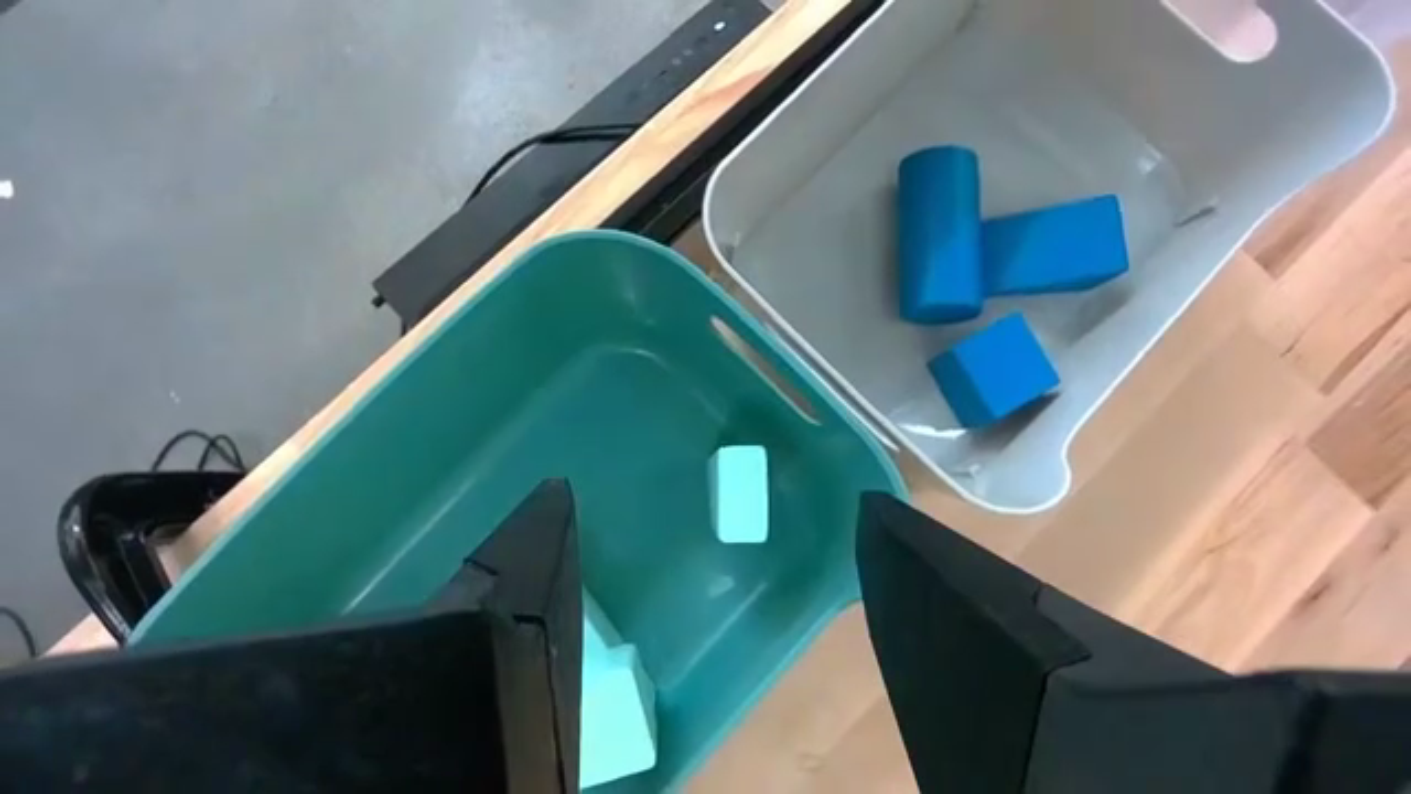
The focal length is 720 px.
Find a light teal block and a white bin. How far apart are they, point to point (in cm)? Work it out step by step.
Light teal block: at (737, 462), depth ≈ 21.9 cm
White bin: at (1094, 100), depth ≈ 29.5 cm
Difference across the image ≈ 20.9 cm
Depth difference = 29.5 − 21.9 = 7.6 cm
Distance = √(difference across the image² + depth difference²) = √(20.9² + 7.6²) = 22.2 cm
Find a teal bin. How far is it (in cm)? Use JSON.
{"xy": [600, 371], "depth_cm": 28.0}
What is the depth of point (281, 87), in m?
1.196
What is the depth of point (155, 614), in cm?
19.0
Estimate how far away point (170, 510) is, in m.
0.272
